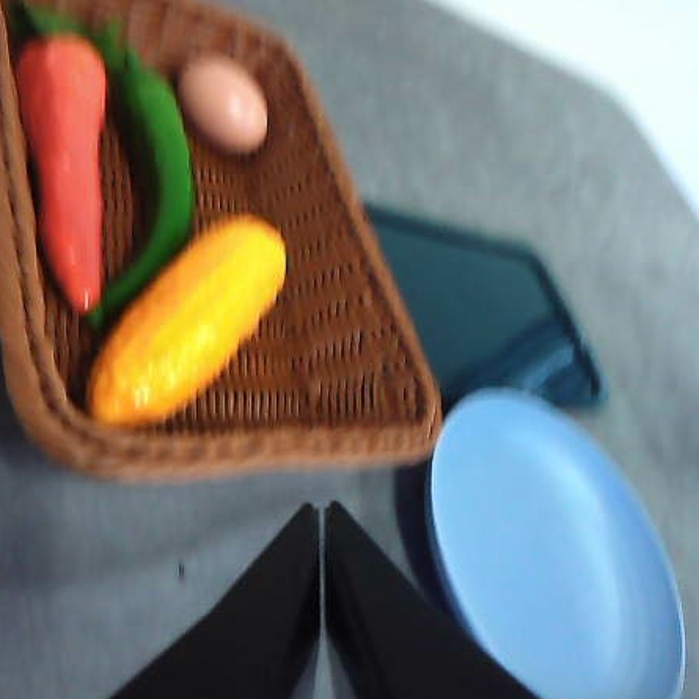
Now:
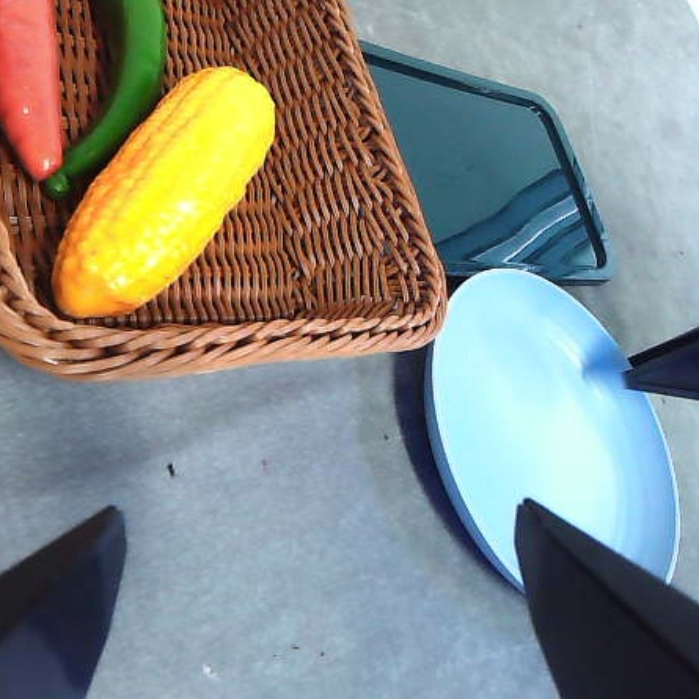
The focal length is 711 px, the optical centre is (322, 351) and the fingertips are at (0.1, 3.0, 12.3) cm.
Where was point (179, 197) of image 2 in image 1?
[199, 327]
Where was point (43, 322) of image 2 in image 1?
[76, 428]
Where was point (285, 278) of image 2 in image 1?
[292, 395]
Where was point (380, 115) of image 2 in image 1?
[379, 262]
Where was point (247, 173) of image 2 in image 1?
[259, 310]
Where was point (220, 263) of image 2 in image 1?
[234, 383]
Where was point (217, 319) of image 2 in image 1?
[229, 431]
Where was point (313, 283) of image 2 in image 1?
[318, 399]
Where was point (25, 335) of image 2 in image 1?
[60, 440]
